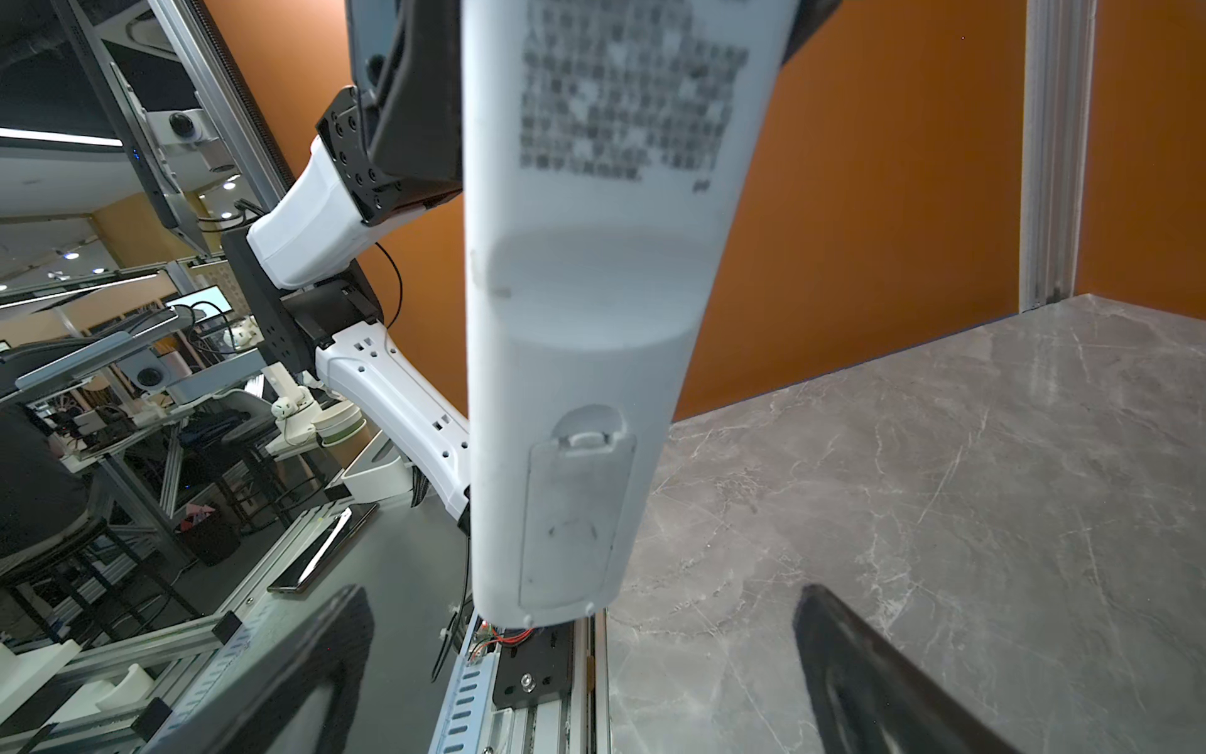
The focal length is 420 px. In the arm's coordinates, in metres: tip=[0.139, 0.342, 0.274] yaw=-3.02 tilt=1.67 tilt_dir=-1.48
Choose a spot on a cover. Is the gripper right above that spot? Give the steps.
Cover: at (573, 523)
Where the gripper would land: (583, 606)
Gap right in the picture ≈ 0.000 m
Gap up in the picture ≈ 0.015 m
Picture right, in the arm's axes = (cos(yaw), sin(yaw)) = (cos(-3.02), sin(-3.02)) = (-0.993, -0.121)
Picture up, in the arm's axes = (-sin(yaw), cos(yaw)) = (0.121, -0.993)
Move = gap right * picture right + gap up * picture up = 0.000 * (-0.993, -0.121) + 0.015 * (0.121, -0.993) = (0.002, -0.015) m
Target = tip + move = (0.139, 0.342) + (0.002, -0.015) = (0.141, 0.327) m
Length of the move = sqrt(0.002^2 + (-0.015)^2) = 0.015 m
Lined up (within 0.02 m)? 0.015 < 0.02, so yes
